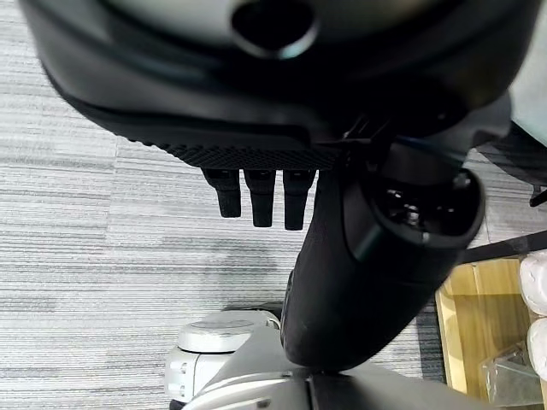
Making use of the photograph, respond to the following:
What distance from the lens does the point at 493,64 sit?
44 millimetres

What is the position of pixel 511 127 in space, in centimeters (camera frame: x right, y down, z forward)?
(61.9, -24.2, 70.8)

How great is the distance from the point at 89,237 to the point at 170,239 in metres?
0.149

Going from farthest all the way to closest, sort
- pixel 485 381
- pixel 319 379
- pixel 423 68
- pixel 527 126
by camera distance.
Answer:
1. pixel 527 126
2. pixel 485 381
3. pixel 319 379
4. pixel 423 68

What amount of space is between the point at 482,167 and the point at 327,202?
789 millimetres

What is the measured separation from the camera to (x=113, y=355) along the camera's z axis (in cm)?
46.7

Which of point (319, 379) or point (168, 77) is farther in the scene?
point (319, 379)

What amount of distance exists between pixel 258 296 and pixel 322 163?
0.483 m

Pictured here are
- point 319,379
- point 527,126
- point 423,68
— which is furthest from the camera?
point 527,126

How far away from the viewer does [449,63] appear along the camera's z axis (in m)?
0.044

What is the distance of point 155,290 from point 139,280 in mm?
35

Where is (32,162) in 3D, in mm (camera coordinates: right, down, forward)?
(-504, -105, 506)

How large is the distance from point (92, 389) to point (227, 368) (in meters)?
0.511

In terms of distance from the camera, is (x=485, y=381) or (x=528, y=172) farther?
(x=528, y=172)

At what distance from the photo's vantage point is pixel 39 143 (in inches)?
20.19

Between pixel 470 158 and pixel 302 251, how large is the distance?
2.514 ft

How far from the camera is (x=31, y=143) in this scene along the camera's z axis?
512 mm

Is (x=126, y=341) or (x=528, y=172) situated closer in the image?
(x=126, y=341)

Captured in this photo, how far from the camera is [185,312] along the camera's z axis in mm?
494

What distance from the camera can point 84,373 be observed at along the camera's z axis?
0.457m

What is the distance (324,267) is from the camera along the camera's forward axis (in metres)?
0.064

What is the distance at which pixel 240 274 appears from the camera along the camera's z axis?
520 millimetres

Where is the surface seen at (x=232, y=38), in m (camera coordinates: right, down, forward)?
(-0.009, -0.030, 0.044)
